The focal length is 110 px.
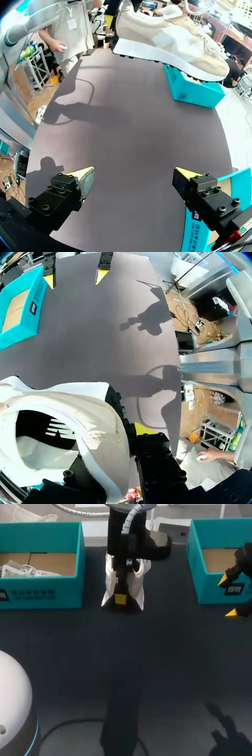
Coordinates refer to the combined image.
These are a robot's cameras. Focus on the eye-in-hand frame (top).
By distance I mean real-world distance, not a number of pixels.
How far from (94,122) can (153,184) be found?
0.32 metres

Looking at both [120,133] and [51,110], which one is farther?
[51,110]

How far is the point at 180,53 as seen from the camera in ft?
0.49

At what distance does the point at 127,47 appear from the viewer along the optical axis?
0.548 feet

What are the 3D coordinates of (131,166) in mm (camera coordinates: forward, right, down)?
(354, 17, 137)

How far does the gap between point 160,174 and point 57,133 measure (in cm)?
42.6

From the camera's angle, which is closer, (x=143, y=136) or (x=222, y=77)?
(x=222, y=77)

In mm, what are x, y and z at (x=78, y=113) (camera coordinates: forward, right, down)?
(446, -206, -54)

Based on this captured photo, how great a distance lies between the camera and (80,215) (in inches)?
10.01

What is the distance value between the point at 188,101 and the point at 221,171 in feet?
1.33

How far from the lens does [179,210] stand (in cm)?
27.2

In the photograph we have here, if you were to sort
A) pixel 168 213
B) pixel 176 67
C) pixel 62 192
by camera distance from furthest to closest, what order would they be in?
pixel 168 213, pixel 176 67, pixel 62 192

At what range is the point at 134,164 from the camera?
0.36 meters

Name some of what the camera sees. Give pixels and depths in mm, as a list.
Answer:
- raised shoe [169, 36]: 133 mm

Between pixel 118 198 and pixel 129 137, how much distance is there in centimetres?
22.1

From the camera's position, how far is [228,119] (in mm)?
515

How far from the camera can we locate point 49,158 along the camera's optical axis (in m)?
0.34

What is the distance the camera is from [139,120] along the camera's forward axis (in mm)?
446
